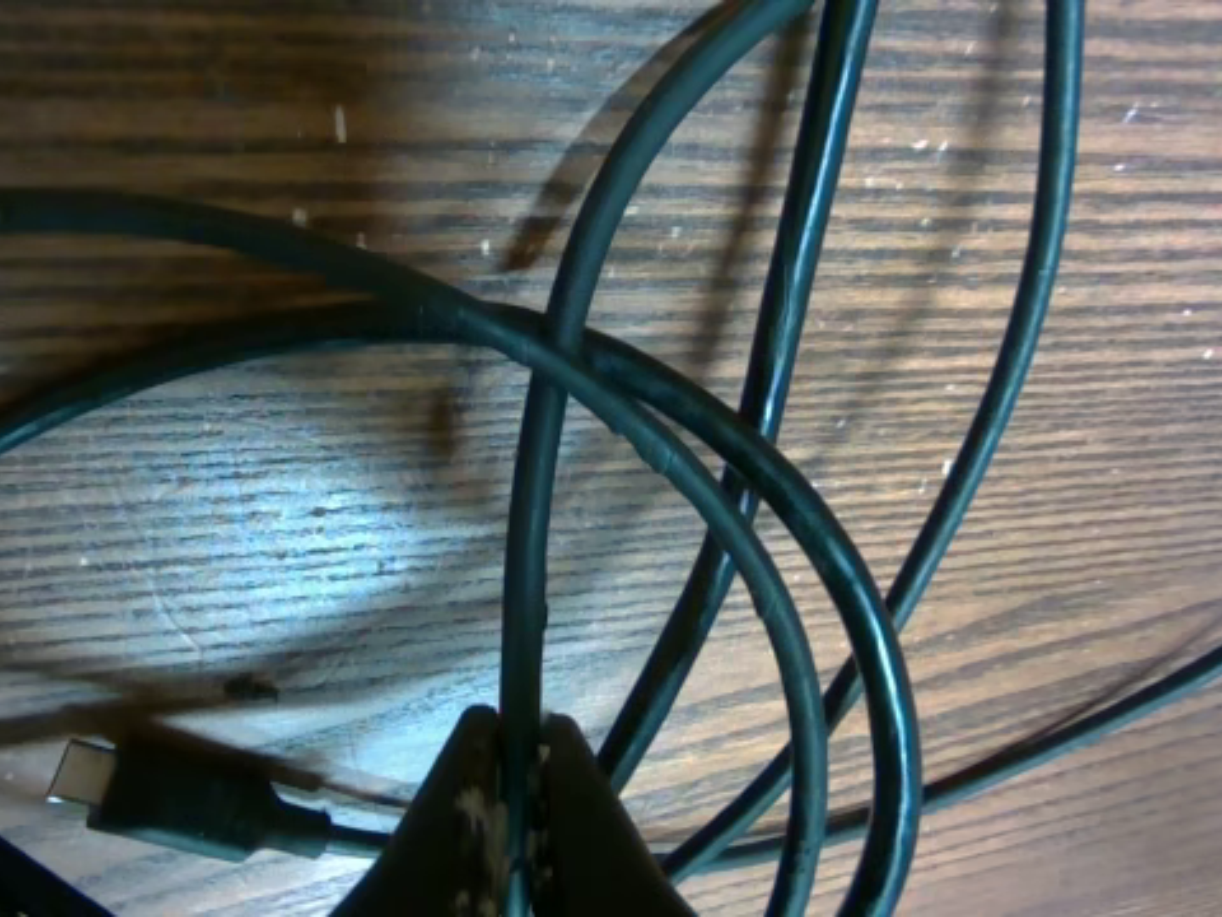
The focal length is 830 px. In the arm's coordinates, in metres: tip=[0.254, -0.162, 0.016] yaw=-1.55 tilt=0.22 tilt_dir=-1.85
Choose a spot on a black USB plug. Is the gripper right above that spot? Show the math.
Black USB plug: at (176, 793)
Spot straight below the gripper: (484, 595)
Error right in the picture ≈ -0.047 m
Error up in the picture ≈ -0.025 m
Picture right, in the arm's axes = (cos(yaw), sin(yaw)) = (cos(-1.55), sin(-1.55)) = (0.021, -1.000)
Picture up, in the arm's axes = (-sin(yaw), cos(yaw)) = (1.000, 0.021)
Move = error right × picture right + error up × picture up = -0.047 × (0.021, -1.000) + (-0.025) × (1.000, 0.021) = (-0.026, 0.046) m
New position = tip + move = (0.254, -0.162) + (-0.026, 0.046) = (0.228, -0.116) m
Distance to move = √((-0.026)² + 0.046²) = 0.053 m
Lined up (within 0.02 m)? 0.053 ≥ 0.02, so no
